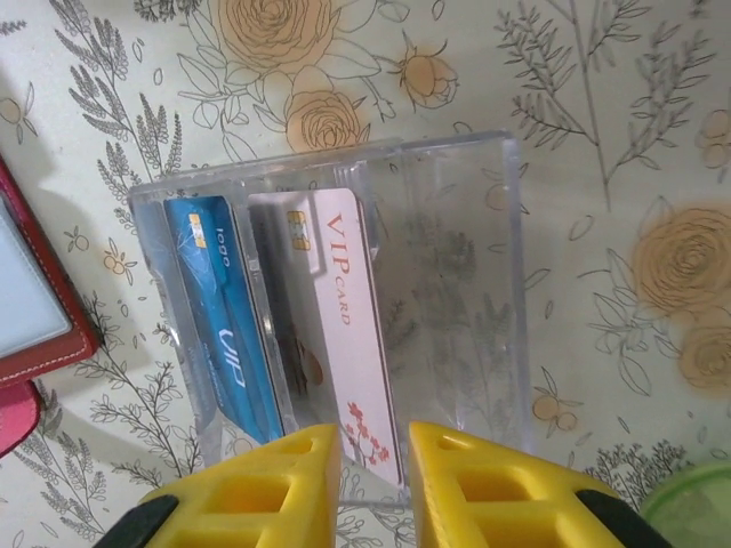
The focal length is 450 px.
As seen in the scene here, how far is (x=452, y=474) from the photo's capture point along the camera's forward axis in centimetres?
6.8

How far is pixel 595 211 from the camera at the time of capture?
0.160 metres

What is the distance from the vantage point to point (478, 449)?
0.076 metres

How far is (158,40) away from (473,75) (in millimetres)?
109

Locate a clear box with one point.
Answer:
(457, 285)

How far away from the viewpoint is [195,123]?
15.9 centimetres

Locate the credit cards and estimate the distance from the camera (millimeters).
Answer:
(348, 320), 122 millimeters

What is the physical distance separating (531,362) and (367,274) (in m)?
0.099

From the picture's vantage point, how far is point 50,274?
17.2cm

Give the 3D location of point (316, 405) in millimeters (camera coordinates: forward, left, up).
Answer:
(149, 17, -44)

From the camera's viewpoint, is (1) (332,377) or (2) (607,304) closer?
(1) (332,377)

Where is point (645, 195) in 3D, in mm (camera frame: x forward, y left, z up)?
(157, -99, 28)

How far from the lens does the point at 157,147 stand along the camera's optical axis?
162mm

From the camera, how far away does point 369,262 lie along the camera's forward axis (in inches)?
4.35

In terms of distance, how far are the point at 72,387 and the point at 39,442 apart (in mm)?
36

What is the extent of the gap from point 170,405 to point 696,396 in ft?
0.715

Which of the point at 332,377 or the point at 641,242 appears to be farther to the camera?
the point at 641,242

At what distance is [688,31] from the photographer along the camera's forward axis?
0.468 ft
